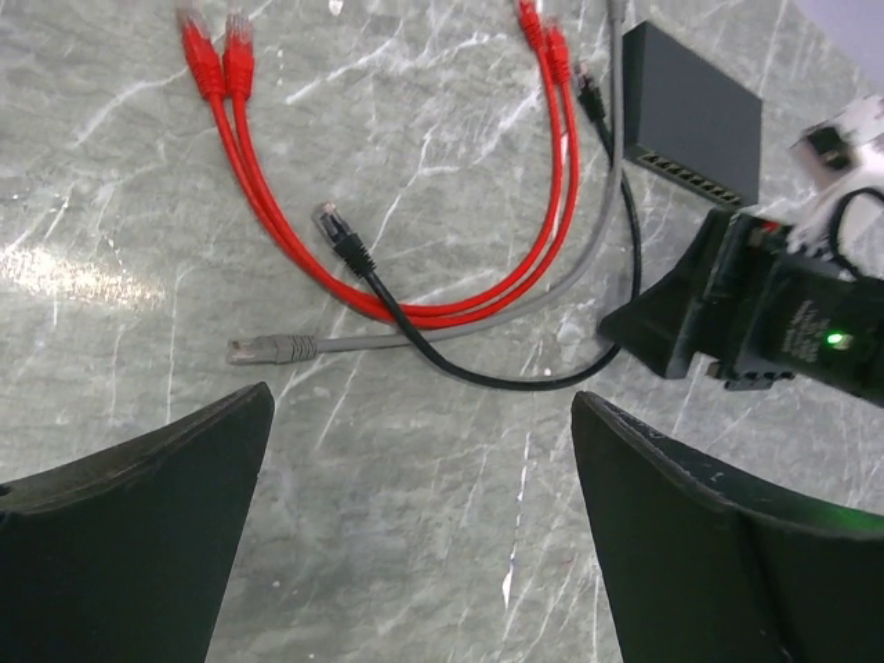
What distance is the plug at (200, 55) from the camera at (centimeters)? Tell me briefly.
25.7 cm from the camera.
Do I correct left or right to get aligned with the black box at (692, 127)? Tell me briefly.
My answer: right.
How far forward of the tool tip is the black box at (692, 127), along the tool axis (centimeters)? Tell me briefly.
Around 31.9 cm forward.
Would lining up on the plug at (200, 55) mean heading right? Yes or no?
no
